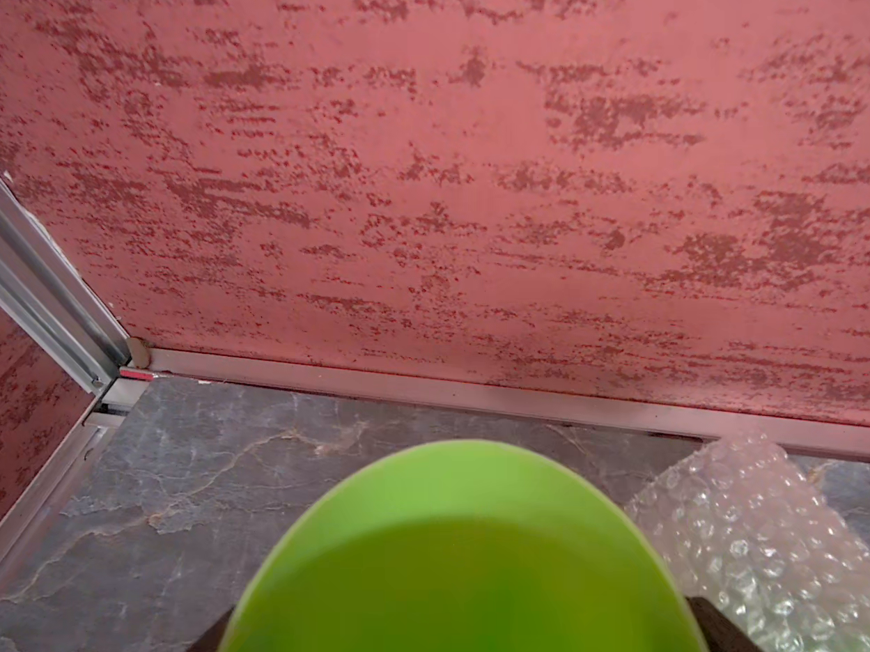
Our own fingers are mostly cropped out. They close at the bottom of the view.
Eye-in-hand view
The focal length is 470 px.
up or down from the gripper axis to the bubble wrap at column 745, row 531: down
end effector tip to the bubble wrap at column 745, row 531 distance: 114 millimetres
